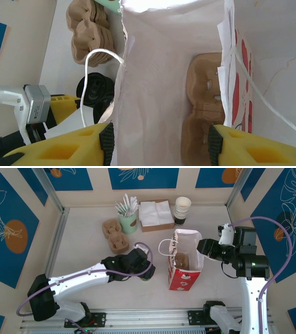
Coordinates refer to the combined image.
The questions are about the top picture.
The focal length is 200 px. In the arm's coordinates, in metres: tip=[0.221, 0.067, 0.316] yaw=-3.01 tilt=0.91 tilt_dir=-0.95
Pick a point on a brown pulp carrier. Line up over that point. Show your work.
Brown pulp carrier: at (206, 108)
Spot straight below the gripper: (250, 126)
Error right in the image ~ -0.063 m
Error up in the image ~ 0.030 m
Image right, in the arm's axes = (cos(yaw), sin(yaw)) = (cos(-3.01), sin(-3.01)) = (-0.991, -0.131)
Image up, in the arm's axes = (-sin(yaw), cos(yaw)) = (0.131, -0.991)
Move = error right * image right + error up * image up = -0.063 * (-0.991, -0.131) + 0.030 * (0.131, -0.991) = (0.066, -0.021) m
New position = tip + move = (0.221, 0.067) + (0.066, -0.021) = (0.287, 0.046) m
Distance to move = sqrt(0.066**2 + (-0.021)**2) = 0.069 m
Lined up to begin with (within 0.02 m)? 0.069 >= 0.02, so no
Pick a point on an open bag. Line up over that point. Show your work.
Open bag: at (164, 93)
Spot straight below the gripper: (250, 126)
Error right in the image ~ -0.109 m
Error up in the image ~ 0.052 m
Image right, in the arm's axes = (cos(yaw), sin(yaw)) = (cos(-3.01), sin(-3.01)) = (-0.991, -0.131)
Image up, in the arm's axes = (-sin(yaw), cos(yaw)) = (0.131, -0.991)
Move = error right * image right + error up * image up = -0.109 * (-0.991, -0.131) + 0.052 * (0.131, -0.991) = (0.115, -0.037) m
New position = tip + move = (0.221, 0.067) + (0.115, -0.037) = (0.336, 0.030) m
Distance to move = sqrt(0.115**2 + (-0.037)**2) = 0.121 m
Lined up to begin with (within 0.02 m)? 0.121 >= 0.02, so no
